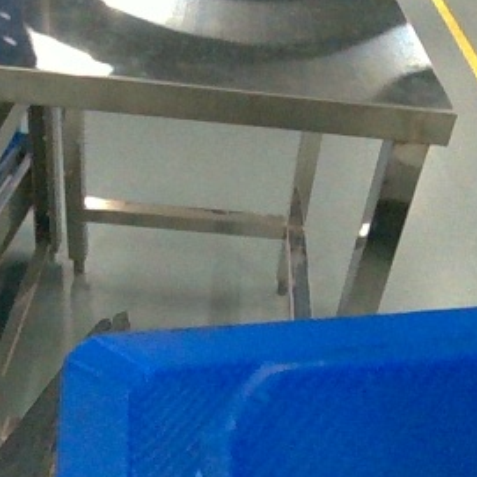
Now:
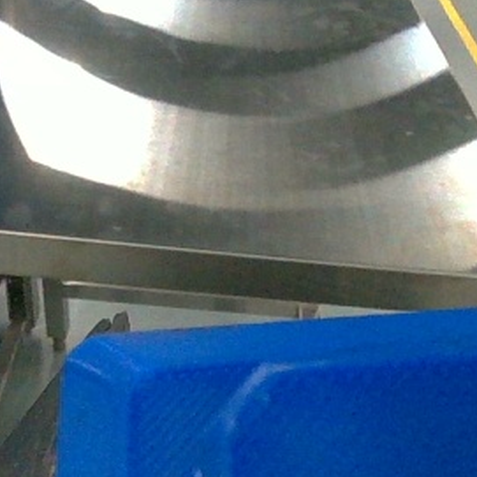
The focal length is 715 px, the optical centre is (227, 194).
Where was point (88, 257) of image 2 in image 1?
[125, 93]
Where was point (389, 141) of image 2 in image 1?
[342, 37]
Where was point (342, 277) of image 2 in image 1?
[299, 107]
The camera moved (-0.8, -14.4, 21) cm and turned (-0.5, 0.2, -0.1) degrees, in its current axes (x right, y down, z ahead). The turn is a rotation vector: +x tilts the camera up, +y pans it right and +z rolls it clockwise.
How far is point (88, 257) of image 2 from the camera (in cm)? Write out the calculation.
Match in image 1: (125, 93)
Lens distortion: small
Corrected for the turn = (125, 93) rotated by (0.5, -0.2, 0.1) degrees = (123, 86)
Parallax in y = 86 - 257 = -171 px
Pixels from centre = 86 - 194 = -108 px
Depth = (focal length × move down - pixels from centre × move ahead) / parallax = (715 × (-14.4) - (-108) × 21) / (-171) = (-10296 - (-2268)) / (-171) = -8028 / (-171) = 46.9 cm
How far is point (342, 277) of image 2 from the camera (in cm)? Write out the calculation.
Match in image 1: (299, 107)
Lens distortion: small
Corrected for the turn = (299, 107) rotated by (0.5, -0.2, 0.1) degrees = (297, 101)
Parallax in y = 101 - 277 = -176 px
Pixels from centre = 101 - 194 = -93 px
Depth = (focal length × move down - pixels from centre × move ahead) / parallax = (715 × (-14.4) - (-93) × 21) / (-176) = (-10296 - (-1953)) / (-176) = -8343 / (-176) = 47.4 cm
